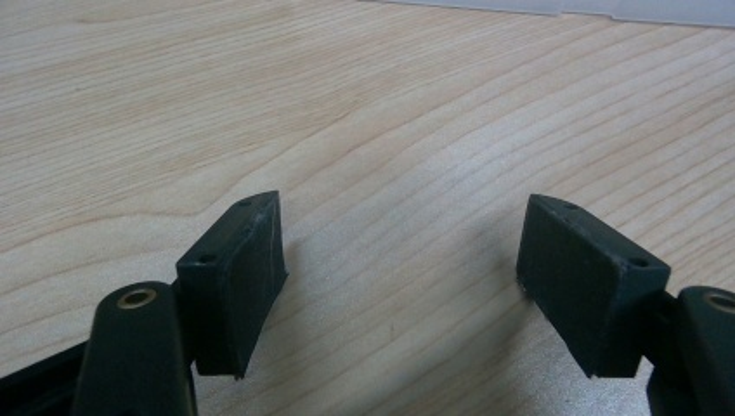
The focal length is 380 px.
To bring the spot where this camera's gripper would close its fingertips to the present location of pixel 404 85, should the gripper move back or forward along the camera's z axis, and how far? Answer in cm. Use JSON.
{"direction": "forward", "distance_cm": 2.5}

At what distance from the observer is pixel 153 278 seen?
10.6 cm

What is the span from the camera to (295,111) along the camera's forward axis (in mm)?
133

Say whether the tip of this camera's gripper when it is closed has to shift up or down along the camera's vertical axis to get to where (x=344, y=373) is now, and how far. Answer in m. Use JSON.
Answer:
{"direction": "down", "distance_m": 0.034}

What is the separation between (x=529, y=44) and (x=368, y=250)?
0.11 m

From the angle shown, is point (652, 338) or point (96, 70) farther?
point (96, 70)

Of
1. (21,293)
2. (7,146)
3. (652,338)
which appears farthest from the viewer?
(7,146)

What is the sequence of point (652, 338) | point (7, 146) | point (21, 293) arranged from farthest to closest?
point (7, 146), point (21, 293), point (652, 338)

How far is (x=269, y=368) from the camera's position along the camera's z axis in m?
0.10

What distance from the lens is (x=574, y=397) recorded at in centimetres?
9.1

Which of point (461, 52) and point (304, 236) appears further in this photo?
point (461, 52)

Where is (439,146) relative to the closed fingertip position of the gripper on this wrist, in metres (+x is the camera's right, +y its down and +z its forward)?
(0.014, -0.028, 0.012)

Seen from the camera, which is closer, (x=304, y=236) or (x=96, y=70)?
(x=304, y=236)

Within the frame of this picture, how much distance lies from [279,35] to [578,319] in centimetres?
14.3

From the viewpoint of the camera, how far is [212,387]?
0.305ft

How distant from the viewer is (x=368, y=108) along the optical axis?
0.438 feet

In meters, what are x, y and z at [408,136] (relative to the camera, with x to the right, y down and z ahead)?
(0.014, -0.025, 0.128)

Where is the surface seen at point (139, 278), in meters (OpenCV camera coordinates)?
(-0.065, 0.020, 0.106)

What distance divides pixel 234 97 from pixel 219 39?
3.4cm

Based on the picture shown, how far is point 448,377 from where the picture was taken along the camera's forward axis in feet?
0.31

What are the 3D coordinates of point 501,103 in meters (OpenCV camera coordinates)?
(0.048, -0.038, 0.135)

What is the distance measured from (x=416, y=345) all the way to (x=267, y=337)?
3.9 centimetres

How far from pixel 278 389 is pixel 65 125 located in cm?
11.7

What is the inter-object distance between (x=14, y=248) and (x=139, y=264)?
38mm

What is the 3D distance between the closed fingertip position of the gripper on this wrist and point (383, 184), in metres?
0.02

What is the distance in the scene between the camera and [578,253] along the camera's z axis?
0.234ft

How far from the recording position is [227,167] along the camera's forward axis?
12.2 cm
